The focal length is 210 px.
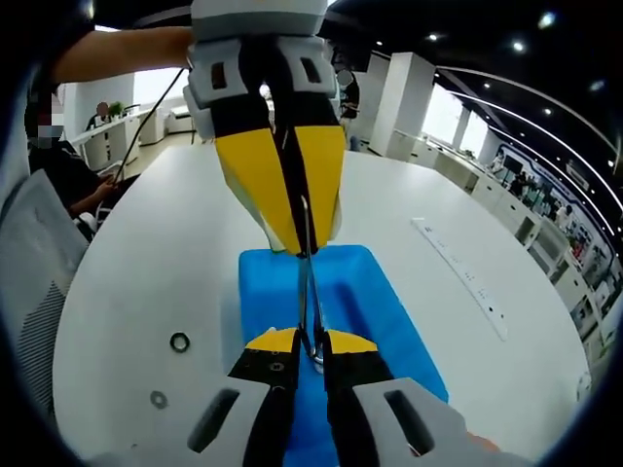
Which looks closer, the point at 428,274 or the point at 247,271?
the point at 247,271

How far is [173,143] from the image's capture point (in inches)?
110.15

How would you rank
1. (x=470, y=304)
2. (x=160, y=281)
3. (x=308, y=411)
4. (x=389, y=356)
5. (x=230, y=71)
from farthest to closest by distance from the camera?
(x=470, y=304) → (x=160, y=281) → (x=389, y=356) → (x=308, y=411) → (x=230, y=71)

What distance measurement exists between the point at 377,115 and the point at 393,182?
13.318ft

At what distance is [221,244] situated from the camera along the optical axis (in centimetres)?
23.7

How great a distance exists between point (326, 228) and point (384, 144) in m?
4.135

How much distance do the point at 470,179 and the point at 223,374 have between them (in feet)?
11.429

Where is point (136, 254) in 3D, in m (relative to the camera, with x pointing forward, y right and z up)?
(0.189, -0.222, -0.021)

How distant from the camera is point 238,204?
12.22 inches

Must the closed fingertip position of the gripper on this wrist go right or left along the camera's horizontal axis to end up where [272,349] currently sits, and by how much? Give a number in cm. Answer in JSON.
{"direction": "left", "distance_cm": 2.2}

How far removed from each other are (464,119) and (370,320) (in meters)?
6.174

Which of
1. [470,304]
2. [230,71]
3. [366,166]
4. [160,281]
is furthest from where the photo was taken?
[366,166]

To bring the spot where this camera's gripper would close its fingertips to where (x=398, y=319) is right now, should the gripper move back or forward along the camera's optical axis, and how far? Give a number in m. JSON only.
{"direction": "forward", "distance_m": 0.023}

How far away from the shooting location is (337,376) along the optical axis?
2.60 inches

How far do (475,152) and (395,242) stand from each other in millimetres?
5892

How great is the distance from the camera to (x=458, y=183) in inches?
98.58

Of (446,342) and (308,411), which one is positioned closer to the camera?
(308,411)

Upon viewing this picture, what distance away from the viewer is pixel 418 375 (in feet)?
0.382

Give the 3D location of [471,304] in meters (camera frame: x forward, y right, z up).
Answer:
(0.228, 0.236, -0.099)

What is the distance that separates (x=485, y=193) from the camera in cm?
173.3

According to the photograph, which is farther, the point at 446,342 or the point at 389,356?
the point at 446,342

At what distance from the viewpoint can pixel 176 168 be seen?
1.270 ft

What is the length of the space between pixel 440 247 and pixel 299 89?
358 millimetres

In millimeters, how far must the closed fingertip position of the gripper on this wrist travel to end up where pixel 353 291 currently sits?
91

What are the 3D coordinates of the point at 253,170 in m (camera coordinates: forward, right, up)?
(0.065, -0.020, 0.023)

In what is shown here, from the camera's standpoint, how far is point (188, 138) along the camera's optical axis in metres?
3.051

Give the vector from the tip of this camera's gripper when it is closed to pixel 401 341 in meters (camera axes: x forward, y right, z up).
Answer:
(0.015, 0.068, -0.022)
